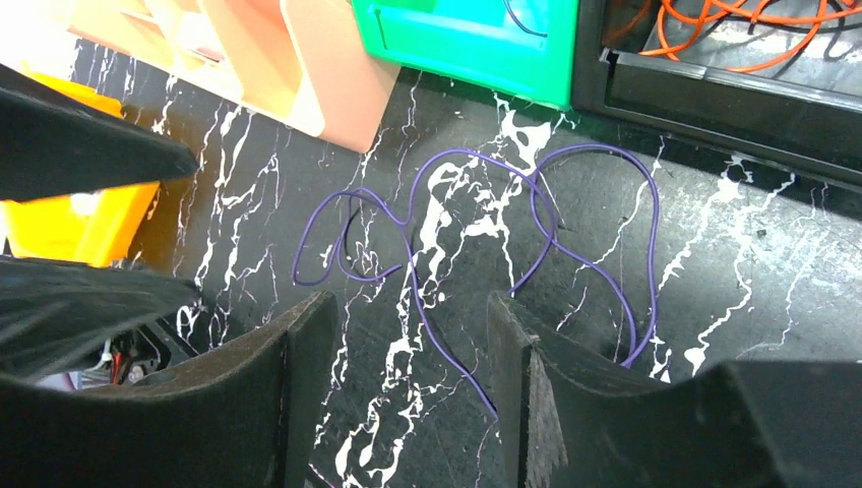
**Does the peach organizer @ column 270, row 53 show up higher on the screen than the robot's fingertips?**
Yes

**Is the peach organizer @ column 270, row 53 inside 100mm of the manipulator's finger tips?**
No

